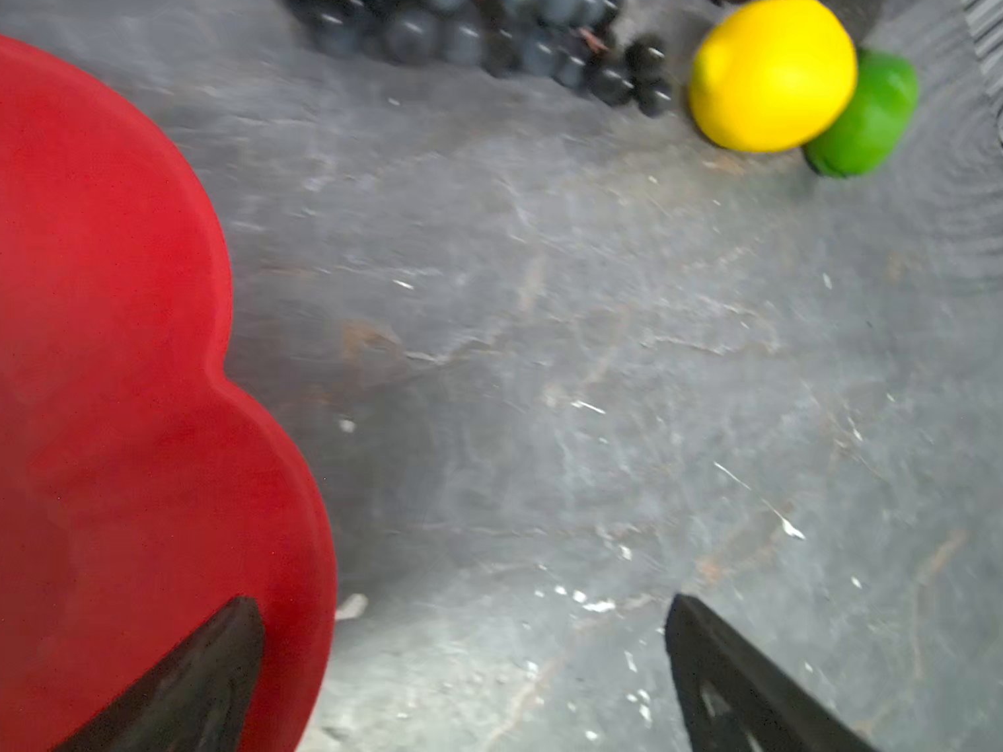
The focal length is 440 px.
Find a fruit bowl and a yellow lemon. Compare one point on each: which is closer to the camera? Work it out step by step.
Fruit bowl: pixel (71, 489), depth ≈ 10.9 cm
Yellow lemon: pixel (776, 62), depth ≈ 20.9 cm
Comparison: 10.9 < 20.9
Closer: fruit bowl
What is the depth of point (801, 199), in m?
0.287
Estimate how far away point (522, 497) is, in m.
0.172
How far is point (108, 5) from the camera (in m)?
0.145
